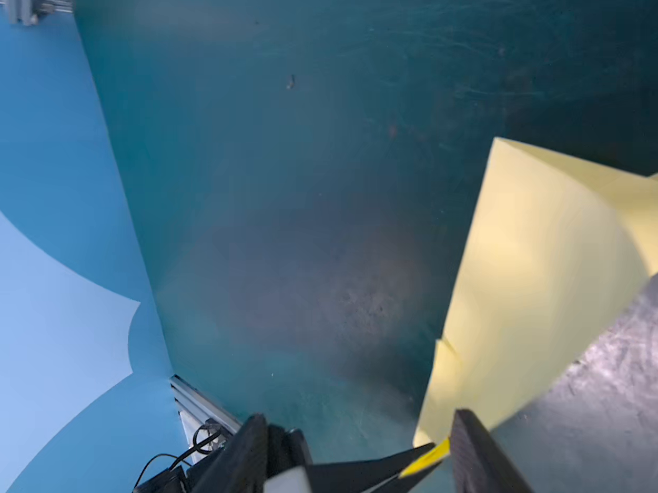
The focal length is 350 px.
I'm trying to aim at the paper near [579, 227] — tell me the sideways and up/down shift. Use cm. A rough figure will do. right by 9, then up by 3
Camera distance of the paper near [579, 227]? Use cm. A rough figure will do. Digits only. 14
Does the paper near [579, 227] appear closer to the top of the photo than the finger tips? yes
